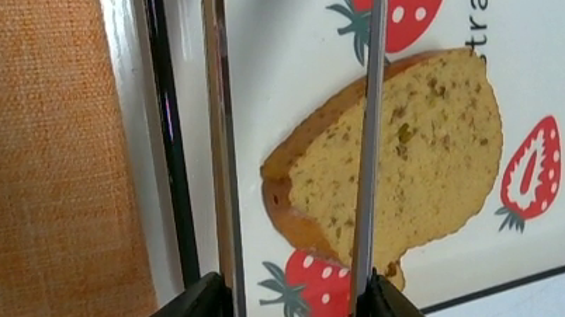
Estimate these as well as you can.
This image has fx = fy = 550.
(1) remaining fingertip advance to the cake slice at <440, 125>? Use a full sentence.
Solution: Depth-wise, along the approach, the cake slice at <440, 125> lies in front of the fingers by 11.2 cm.
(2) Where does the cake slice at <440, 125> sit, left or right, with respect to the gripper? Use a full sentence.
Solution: From the hand's current position, the cake slice at <440, 125> is to the right.
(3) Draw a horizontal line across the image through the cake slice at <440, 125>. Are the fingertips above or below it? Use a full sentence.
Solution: The fingertips appear below the cake slice at <440, 125> in the image.
